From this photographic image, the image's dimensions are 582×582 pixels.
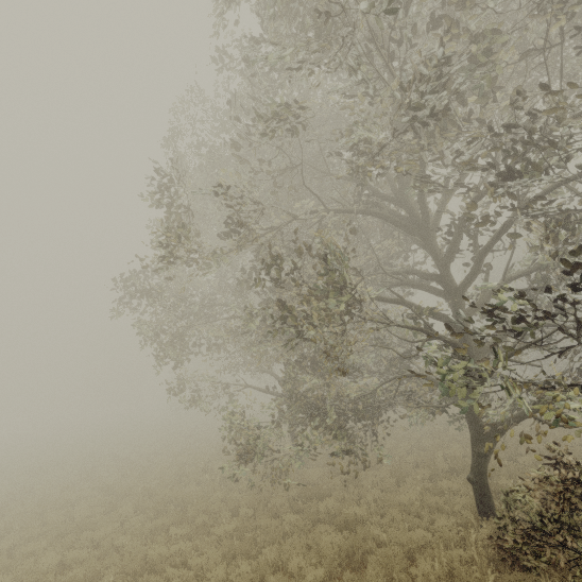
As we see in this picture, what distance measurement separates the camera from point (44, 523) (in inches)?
478

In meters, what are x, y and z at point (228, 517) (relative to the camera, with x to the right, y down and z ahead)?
(-2.07, 7.49, 10.76)

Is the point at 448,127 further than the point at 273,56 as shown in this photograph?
Yes

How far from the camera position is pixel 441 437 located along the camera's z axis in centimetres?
1661

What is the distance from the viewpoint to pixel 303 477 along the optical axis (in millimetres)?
13450

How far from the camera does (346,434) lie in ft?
36.3

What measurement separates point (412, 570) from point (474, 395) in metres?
3.76

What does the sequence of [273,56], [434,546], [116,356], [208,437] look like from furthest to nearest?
1. [116,356]
2. [208,437]
3. [434,546]
4. [273,56]

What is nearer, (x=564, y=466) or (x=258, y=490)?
(x=564, y=466)

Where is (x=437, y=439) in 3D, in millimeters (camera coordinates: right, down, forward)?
(6856, 7039, 16051)

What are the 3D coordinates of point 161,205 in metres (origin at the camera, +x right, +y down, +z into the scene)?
(-3.51, -2.29, 9.16)

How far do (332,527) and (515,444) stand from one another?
30.7ft

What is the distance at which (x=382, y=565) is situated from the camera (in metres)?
7.45

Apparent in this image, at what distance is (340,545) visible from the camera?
7993 millimetres

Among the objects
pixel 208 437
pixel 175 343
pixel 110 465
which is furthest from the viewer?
pixel 208 437

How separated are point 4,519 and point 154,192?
14121 mm

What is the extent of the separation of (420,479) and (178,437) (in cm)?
2118

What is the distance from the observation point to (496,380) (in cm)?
1273

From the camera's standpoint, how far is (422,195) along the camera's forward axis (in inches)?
363

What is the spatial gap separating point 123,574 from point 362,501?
23.1 ft

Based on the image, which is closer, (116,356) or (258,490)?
(258,490)
